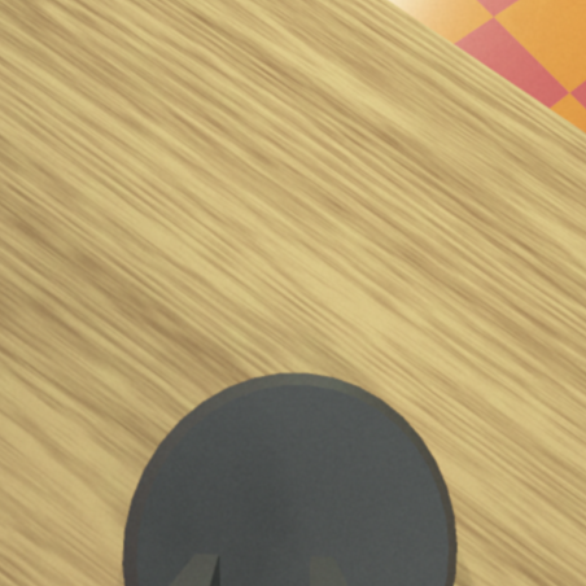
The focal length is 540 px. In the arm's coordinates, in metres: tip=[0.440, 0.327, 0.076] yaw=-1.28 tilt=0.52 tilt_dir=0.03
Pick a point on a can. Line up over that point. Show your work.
Can: at (294, 502)
Spot straight below the gripper: (261, 566)
Error right in the picture ≈ 0.007 m
Error up in the picture ≈ 0.014 m
Picture right, in the arm's axes = (cos(yaw), sin(yaw)) = (cos(-1.28), sin(-1.28)) = (0.287, -0.958)
Picture up, in the arm's axes = (-sin(yaw), cos(yaw)) = (0.958, 0.287)
Move = error right · picture right + error up · picture up = 0.007 · (0.287, -0.958) + 0.014 · (0.958, 0.287) = (0.015, -0.003) m
Target = tip + move = (0.440, 0.327) + (0.015, -0.003) = (0.455, 0.324) m
Length of the move = √(0.015² + (-0.003)²) = 0.015 m
Lined up to begin with (within 0.02 m)? 0.015 < 0.02, so yes
